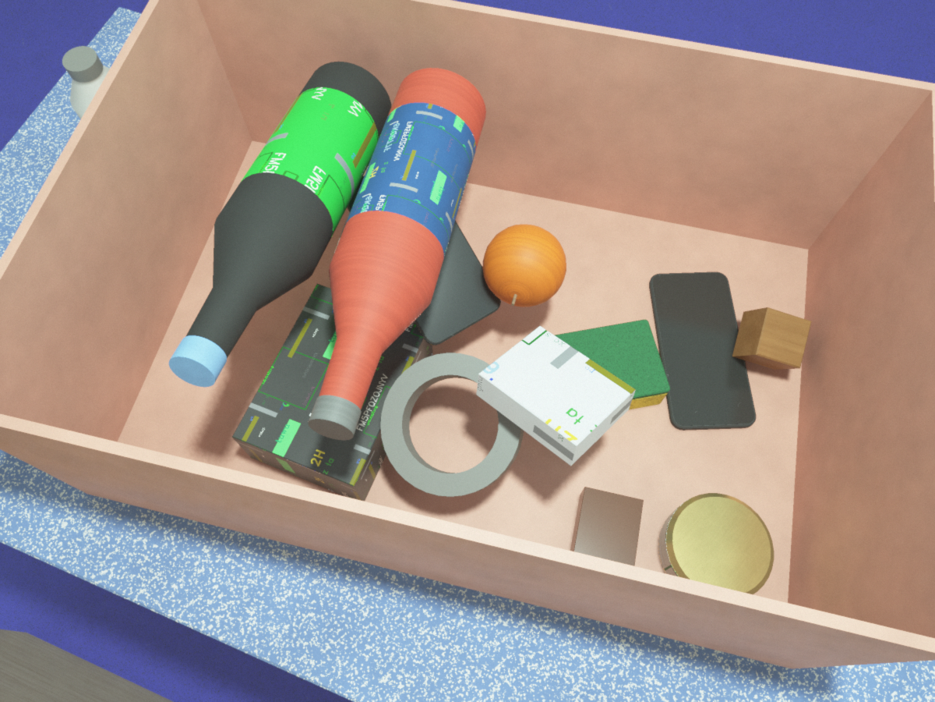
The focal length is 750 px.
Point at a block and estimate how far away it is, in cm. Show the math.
Pixel: (772, 338)
Endpoints: (765, 366), (779, 311)
Size in pixels = sqrt((779 - 765)**2 + (366 - 311)**2) = 57 px
Real size ~ 5.0 cm
Depth = focal length * real size / size in pixels = 750 * 5.0 / 57 = 65.8 cm
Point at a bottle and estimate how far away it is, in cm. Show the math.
Pixel: (285, 210)
Endpoints: (231, 196), (321, 256)
Size in pixels = sqrt((321 - 231)**2 + (256 - 196)**2) = 108 px
Real size ~ 7.2 cm
Depth = focal length * real size / size in pixels = 750 * 7.2 / 108 = 50.0 cm
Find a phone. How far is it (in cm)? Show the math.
Pixel: (700, 352)
Endpoints: (659, 357), (734, 345)
Size in pixels = sqrt((734 - 659)**2 + (357 - 345)**2) = 76 px
Real size ~ 7.1 cm
Depth = focal length * real size / size in pixels = 750 * 7.1 / 76 = 70.1 cm
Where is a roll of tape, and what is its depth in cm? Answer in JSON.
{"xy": [403, 446], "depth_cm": 57.9}
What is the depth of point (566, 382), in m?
0.540
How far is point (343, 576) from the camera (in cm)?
61.6
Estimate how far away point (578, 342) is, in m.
0.663
